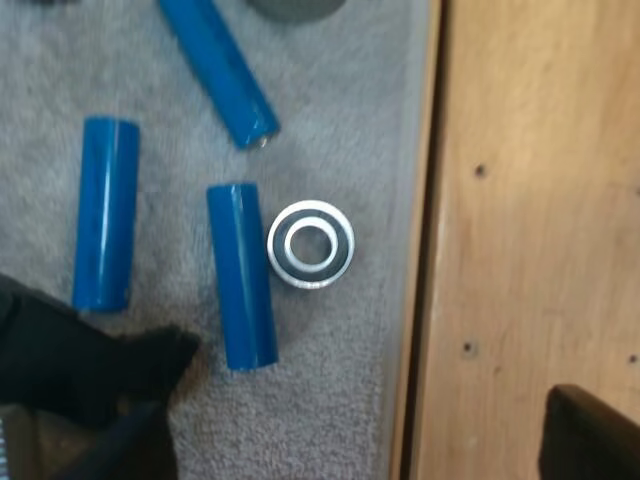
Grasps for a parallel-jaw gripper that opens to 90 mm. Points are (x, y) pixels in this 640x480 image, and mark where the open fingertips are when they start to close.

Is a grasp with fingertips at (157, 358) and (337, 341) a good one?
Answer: No

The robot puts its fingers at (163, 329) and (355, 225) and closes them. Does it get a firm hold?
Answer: No

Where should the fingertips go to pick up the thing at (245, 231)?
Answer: [[183, 283], [299, 268]]

